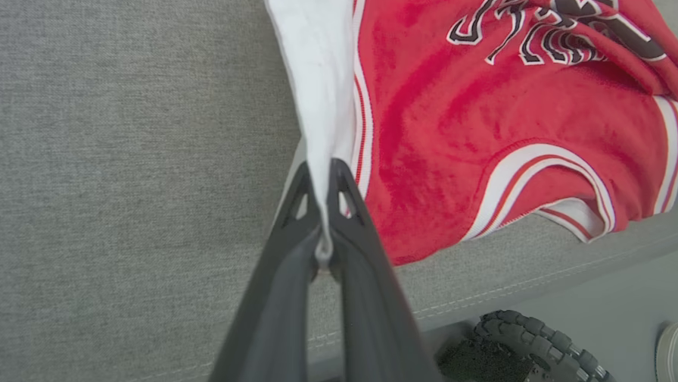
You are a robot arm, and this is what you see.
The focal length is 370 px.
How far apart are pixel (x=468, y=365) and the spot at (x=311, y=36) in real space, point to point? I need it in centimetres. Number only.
56.9
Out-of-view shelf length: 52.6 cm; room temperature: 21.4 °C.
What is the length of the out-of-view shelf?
52.6 cm
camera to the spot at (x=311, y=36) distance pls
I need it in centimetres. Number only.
12.0
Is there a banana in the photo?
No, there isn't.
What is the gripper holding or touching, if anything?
The gripper is pinching a piece of white fabric.
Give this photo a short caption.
Robot gripper handling clothing on a grey surface
